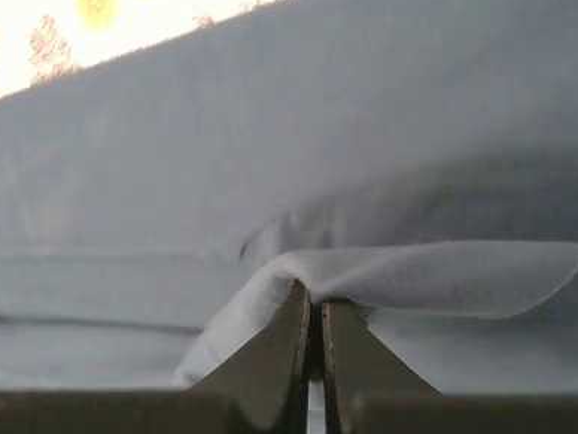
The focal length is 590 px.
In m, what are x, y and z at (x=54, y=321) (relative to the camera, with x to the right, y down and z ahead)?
(-0.167, 0.074, 0.426)

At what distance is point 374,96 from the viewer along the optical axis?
0.716 ft

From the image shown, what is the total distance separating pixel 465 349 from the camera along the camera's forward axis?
0.661ft

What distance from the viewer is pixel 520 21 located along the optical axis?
0.179 m

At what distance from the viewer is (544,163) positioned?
185 millimetres

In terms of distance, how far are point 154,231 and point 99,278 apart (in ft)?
0.231

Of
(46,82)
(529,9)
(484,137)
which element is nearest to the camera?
(529,9)

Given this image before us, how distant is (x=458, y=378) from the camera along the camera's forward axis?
210mm

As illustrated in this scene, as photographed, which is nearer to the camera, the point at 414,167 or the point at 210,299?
the point at 414,167

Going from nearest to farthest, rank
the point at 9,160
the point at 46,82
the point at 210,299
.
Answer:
the point at 210,299, the point at 46,82, the point at 9,160

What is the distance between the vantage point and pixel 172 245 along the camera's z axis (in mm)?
318

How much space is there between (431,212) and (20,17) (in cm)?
27.3

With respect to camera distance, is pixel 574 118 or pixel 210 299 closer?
pixel 574 118

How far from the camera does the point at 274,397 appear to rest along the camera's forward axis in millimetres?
76

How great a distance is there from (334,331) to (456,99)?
0.404ft

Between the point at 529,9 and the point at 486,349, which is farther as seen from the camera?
the point at 486,349

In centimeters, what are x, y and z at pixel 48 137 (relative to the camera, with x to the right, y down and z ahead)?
(-14.7, -4.8, 36.6)

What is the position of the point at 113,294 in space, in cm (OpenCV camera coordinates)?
(-10.7, 4.7, 36.5)

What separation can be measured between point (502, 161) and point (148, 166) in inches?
7.44

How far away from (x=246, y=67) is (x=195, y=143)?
51 millimetres

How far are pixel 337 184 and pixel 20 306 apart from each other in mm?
318

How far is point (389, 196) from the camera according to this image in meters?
0.226

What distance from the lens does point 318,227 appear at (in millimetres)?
252
